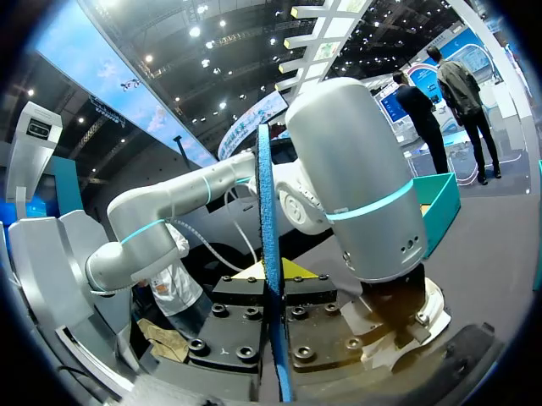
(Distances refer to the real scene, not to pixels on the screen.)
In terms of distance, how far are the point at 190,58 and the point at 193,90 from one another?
4.272 ft

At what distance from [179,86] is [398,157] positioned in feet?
21.348

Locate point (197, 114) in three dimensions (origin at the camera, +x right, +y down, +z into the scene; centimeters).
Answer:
(-299.8, -312.8, 604.1)

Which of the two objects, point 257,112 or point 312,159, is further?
point 257,112

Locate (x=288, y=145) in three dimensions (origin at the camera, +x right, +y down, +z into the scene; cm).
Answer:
(20.9, -76.7, 273.4)

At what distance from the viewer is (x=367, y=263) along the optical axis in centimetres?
13.2

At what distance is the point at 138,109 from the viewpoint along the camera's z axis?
4061 millimetres

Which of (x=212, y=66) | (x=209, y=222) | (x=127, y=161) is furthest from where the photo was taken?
(x=127, y=161)

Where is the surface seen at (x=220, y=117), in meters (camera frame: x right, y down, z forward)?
(-2.235, -3.174, 6.698)

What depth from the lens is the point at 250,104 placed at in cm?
690.2

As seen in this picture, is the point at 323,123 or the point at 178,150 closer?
the point at 323,123

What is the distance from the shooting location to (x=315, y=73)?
637.1cm

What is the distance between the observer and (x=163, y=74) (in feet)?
12.220

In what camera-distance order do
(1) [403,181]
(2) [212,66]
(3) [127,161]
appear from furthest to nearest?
(3) [127,161] > (2) [212,66] > (1) [403,181]

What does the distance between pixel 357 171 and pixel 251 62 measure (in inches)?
267.37

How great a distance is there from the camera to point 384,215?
4.58 inches

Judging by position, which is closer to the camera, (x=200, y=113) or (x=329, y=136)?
(x=329, y=136)

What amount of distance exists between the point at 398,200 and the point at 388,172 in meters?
0.023

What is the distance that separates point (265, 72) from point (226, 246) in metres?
6.328

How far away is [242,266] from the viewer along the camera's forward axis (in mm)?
2555

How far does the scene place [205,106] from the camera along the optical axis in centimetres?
587.7

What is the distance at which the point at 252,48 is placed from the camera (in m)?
4.463

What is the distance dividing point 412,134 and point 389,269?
6656 millimetres
